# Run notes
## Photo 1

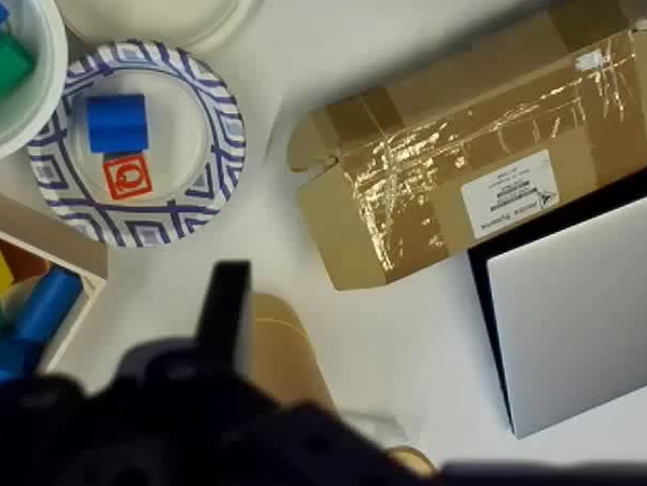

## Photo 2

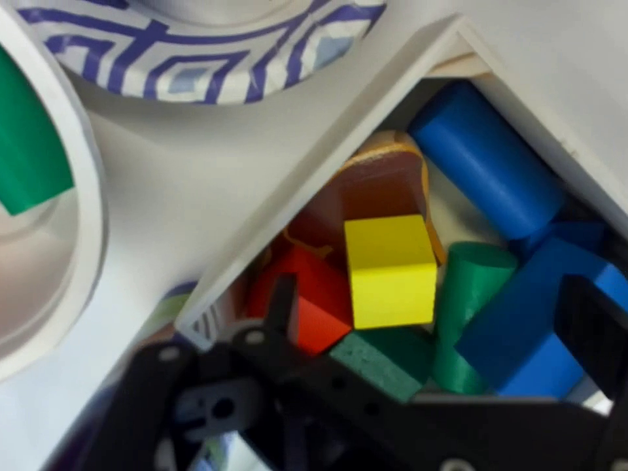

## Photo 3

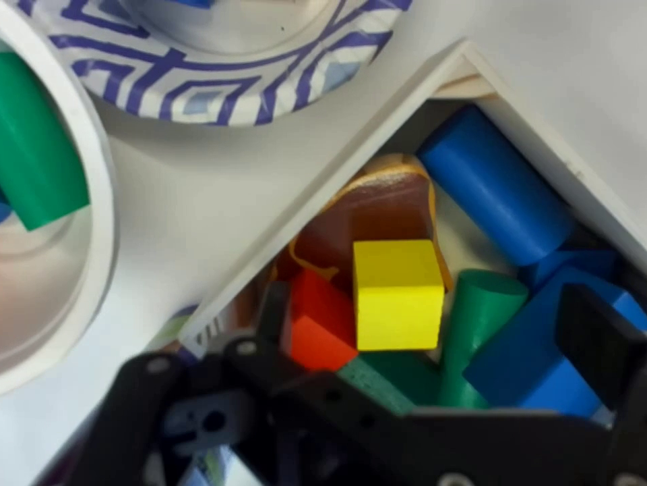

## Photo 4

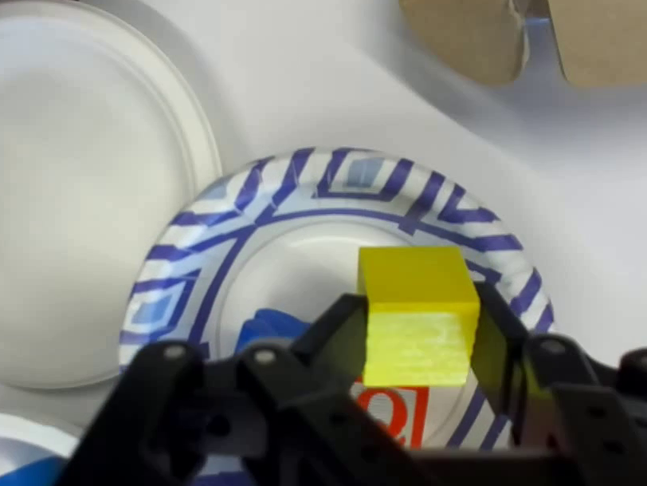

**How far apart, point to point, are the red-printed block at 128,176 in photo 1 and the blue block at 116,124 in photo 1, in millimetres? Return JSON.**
{"result_mm": 41}

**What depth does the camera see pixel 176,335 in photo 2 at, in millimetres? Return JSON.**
{"result_mm": 177}

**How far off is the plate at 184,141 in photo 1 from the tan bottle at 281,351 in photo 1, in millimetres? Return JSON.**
{"result_mm": 173}

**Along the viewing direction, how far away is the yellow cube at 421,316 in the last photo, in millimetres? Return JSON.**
{"result_mm": 153}

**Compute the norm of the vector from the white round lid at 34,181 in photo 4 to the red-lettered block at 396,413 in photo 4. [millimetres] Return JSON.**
{"result_mm": 201}

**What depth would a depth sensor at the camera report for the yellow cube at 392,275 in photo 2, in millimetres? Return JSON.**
{"result_mm": 165}

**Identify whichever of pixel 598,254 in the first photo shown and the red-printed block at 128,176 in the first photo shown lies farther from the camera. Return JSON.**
{"result": "pixel 598,254 in the first photo shown"}

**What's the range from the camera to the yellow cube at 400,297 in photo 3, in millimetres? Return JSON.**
{"result_mm": 169}

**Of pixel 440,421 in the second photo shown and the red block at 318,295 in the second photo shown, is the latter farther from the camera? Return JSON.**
{"result": true}

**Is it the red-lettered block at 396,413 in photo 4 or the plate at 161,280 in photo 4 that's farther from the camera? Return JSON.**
{"result": "plate"}

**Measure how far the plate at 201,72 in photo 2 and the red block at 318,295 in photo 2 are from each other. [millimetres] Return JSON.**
{"result_mm": 88}

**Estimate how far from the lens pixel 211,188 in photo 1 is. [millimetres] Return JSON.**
{"result_mm": 587}

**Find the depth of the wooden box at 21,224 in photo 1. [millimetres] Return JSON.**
{"result_mm": 557}

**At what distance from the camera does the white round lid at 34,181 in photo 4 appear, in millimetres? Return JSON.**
{"result_mm": 238}

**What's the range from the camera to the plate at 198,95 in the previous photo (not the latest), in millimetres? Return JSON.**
{"result_mm": 173}

